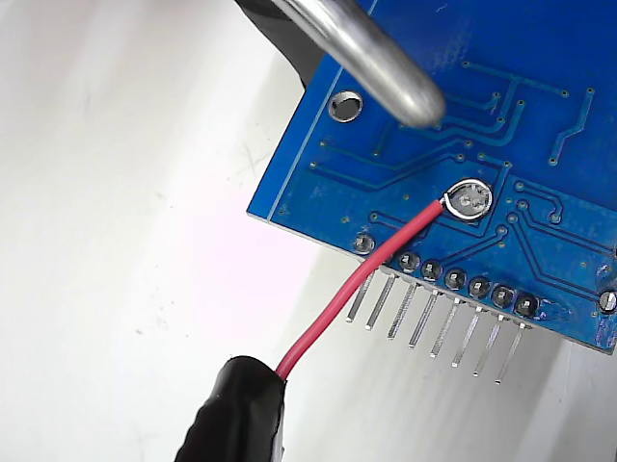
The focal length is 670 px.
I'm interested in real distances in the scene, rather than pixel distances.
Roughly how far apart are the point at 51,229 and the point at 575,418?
22.4 cm

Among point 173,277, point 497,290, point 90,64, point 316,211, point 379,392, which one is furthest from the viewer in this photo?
point 90,64

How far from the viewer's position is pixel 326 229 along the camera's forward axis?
14.2 centimetres

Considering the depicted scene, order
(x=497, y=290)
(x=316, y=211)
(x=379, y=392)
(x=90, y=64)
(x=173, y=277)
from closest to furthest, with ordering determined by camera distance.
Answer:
(x=497, y=290), (x=316, y=211), (x=379, y=392), (x=173, y=277), (x=90, y=64)

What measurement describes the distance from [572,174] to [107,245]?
0.626ft

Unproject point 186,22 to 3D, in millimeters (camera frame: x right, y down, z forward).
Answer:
(-63, -96, 281)

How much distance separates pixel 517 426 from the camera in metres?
0.185

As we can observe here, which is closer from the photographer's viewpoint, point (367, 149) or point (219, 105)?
point (367, 149)

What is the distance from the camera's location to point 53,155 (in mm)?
285

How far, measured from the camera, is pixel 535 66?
0.136m

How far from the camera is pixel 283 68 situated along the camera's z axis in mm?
253

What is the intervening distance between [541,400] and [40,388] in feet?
0.646

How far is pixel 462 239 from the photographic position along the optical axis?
131mm

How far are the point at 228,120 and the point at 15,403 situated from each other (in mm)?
154

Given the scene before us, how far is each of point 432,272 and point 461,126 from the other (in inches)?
1.28

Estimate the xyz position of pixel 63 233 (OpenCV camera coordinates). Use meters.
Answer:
(-0.114, 0.000, 0.268)

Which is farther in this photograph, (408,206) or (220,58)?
(220,58)

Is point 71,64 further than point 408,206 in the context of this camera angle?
Yes

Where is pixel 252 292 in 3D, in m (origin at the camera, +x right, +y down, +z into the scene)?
(-0.025, 0.020, 0.228)

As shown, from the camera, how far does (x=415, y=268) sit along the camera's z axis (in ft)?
0.430

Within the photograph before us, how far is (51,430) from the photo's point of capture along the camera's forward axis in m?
0.241

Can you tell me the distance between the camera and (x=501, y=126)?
0.442 feet

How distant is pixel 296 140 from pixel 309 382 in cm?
9.3
